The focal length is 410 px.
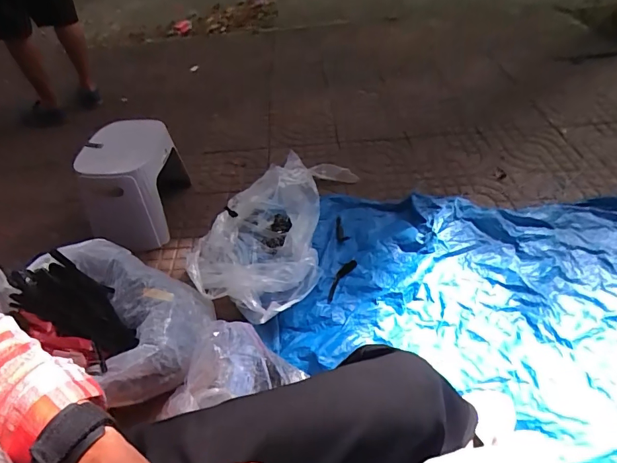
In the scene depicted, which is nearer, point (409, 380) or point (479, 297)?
point (409, 380)

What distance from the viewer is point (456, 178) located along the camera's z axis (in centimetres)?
132.8

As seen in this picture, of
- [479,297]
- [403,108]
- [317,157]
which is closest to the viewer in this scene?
[479,297]

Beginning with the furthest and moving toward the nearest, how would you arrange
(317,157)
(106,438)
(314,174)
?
(317,157)
(314,174)
(106,438)

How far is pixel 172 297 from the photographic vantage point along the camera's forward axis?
0.799 metres

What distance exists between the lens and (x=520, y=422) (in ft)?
2.518

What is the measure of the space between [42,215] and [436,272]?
125.0 centimetres

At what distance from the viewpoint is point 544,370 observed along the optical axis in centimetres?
85.3

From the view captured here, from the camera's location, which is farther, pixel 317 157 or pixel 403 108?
pixel 403 108

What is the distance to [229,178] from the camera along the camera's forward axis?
4.606ft

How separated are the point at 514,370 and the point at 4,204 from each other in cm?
158.0

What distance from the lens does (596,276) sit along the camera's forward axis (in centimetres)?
104.2

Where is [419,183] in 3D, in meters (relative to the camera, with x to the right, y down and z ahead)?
(0.348, -0.152, 1.334)

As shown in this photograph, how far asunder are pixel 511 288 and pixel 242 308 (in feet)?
2.098

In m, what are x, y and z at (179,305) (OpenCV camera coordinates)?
(-0.260, 0.148, 0.808)

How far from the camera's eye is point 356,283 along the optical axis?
40.36 inches

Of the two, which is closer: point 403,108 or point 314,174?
point 314,174

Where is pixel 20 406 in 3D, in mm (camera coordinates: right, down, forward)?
(-201, 122, 271)

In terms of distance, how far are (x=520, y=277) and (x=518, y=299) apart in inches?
2.47

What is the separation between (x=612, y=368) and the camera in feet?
2.802

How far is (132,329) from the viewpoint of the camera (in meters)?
0.758

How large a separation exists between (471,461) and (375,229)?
2.716 ft

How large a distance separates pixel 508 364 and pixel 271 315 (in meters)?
0.490
